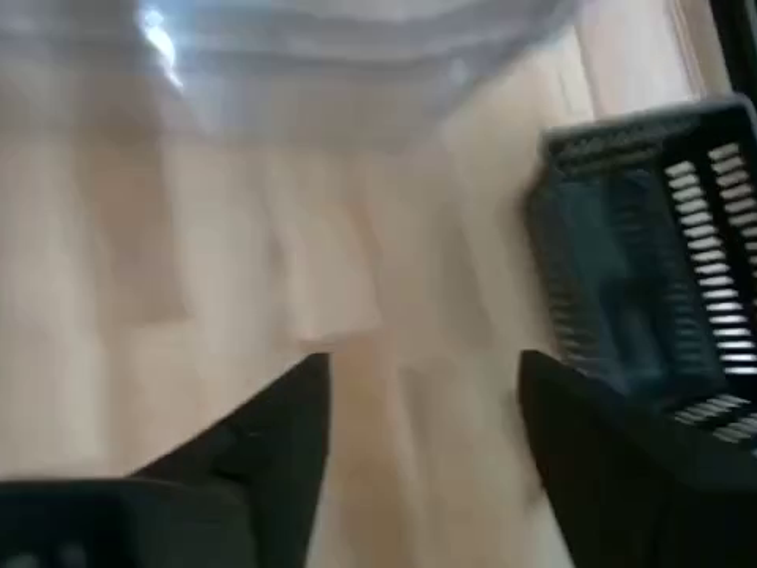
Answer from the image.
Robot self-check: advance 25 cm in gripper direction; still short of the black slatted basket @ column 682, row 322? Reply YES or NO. NO
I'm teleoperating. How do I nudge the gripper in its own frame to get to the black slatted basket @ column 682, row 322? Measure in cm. Right: 15.0 cm, down: 5.9 cm, forward: 15.1 cm
